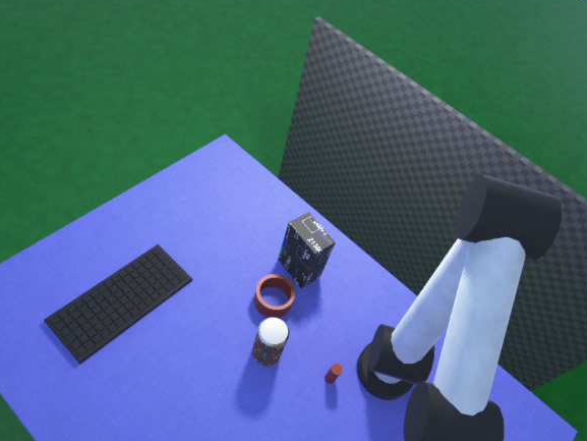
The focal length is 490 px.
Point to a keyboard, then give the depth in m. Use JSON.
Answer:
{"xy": [117, 302], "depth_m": 1.086}

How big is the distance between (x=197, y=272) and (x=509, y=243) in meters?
0.740

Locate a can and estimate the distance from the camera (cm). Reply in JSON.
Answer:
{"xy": [270, 341], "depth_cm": 98.4}

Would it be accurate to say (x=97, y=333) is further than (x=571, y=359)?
No

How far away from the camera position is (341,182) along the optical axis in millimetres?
1767

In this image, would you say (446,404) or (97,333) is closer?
(446,404)

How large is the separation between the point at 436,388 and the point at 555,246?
2.604 ft

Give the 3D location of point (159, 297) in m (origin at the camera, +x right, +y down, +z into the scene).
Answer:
(-0.308, 0.177, 1.111)

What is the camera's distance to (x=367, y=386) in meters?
1.068

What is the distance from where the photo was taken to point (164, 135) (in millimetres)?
2552

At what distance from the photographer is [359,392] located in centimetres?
108.0

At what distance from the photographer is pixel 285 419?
1018mm

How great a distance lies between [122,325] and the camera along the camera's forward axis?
1061 millimetres

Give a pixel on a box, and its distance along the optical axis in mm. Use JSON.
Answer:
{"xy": [305, 250], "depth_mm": 1105}

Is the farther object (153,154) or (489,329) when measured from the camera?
(153,154)

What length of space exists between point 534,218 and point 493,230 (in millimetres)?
56

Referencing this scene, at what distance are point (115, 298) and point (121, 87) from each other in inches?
76.37

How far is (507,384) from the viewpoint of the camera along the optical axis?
3.789ft

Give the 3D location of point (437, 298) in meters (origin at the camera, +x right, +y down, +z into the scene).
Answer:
(0.248, 0.135, 0.835)

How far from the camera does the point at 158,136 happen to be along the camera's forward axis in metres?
2.540
